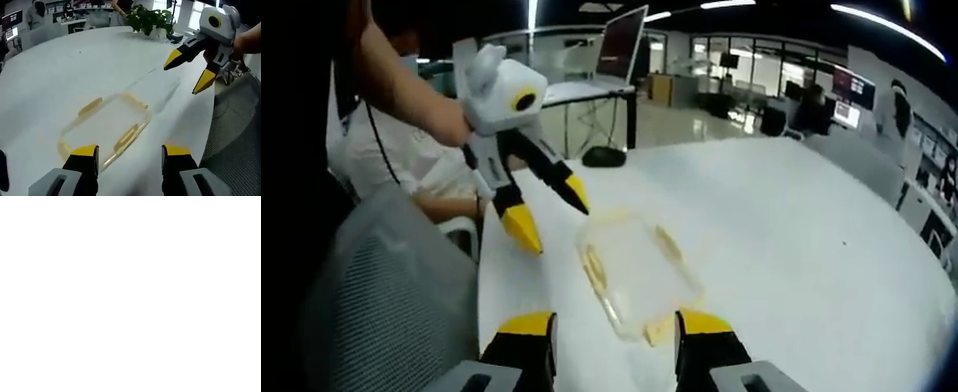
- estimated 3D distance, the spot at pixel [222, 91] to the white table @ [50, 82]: 622mm.
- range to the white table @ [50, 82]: 285mm.
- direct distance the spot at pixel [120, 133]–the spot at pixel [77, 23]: 3212mm.
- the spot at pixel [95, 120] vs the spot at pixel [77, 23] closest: The spot at pixel [95, 120].
